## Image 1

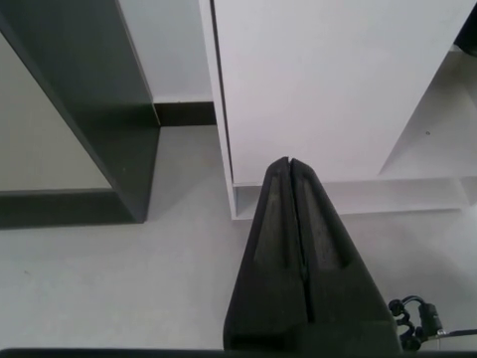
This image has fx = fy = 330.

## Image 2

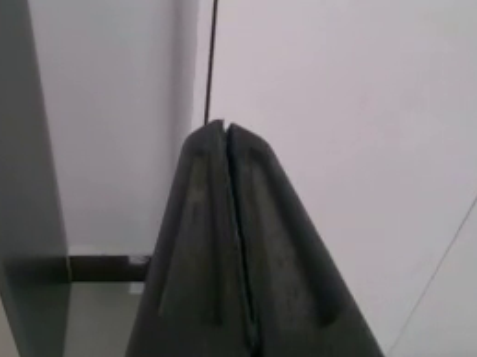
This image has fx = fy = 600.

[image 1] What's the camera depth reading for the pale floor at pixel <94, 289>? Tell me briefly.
Looks like 54.7cm.
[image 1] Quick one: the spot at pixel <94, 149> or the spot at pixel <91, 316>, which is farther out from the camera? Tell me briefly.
That would be the spot at pixel <91, 316>.
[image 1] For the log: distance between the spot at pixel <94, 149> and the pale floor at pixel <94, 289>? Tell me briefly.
About 25.6cm.
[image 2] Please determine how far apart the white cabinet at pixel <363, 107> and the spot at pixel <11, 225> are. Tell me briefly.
About 33.3cm.
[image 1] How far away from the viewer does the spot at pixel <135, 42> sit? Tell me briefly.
I'd say 56.9cm.
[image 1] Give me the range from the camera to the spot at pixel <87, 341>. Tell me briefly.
Maybe 50.7cm.
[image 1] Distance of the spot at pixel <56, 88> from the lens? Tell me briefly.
Estimated at 34.5cm.
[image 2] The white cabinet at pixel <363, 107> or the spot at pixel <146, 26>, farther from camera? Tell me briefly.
The spot at pixel <146, 26> lies farther out.
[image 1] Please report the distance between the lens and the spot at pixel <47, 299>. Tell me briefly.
It's 54.3cm away.
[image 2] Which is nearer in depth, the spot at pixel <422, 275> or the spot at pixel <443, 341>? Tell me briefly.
Looks like the spot at pixel <422, 275>.
